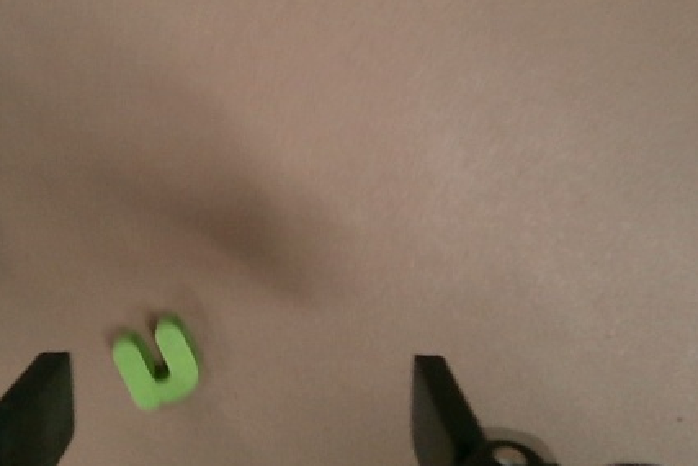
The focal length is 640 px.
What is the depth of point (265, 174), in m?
0.194
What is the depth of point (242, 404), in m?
0.206
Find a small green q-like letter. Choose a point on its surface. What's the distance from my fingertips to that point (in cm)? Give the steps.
Where the fingertips would meet: pixel (241, 395), depth ≈ 16.4 cm
Small green q-like letter: pixel (154, 385), depth ≈ 19.4 cm
Forward = object depth − fingertip depth = 19.4 − 16.4 = 3.0 cm
Right of the fingertips ≈ -2.9 cm
Down from the fingertips ≈ 0.8 cm
Distance = √(forward² + right² + down²) = √(3.0² + (-2.9)² + 0.8²) = 4.2 cm
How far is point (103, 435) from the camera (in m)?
0.205
